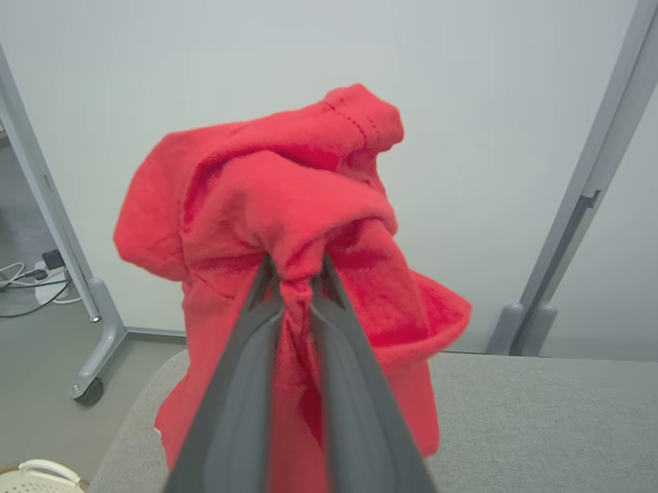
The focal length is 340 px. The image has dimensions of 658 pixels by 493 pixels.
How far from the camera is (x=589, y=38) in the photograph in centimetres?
46.7

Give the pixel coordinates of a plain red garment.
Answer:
[284,206]

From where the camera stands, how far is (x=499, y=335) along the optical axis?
0.779 m

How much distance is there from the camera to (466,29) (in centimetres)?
46.9

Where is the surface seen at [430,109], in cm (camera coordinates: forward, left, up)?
(53.2, -15.9, 21.5)

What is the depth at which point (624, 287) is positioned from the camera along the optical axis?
2.288 feet

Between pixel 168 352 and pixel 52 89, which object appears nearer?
pixel 52 89

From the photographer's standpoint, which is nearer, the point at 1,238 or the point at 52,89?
the point at 52,89

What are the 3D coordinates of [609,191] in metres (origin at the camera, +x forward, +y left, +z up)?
(0.591, -0.479, 0.095)

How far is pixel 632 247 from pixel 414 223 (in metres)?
0.408

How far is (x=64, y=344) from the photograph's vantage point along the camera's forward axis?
93.1 cm

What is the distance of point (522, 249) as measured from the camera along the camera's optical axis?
2.167 feet

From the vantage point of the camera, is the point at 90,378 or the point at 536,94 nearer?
the point at 536,94

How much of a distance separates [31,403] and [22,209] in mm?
1389

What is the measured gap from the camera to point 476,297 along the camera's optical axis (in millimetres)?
728

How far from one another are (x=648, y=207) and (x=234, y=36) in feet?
2.464

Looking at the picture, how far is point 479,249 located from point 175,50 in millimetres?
639

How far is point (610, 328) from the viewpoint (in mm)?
761
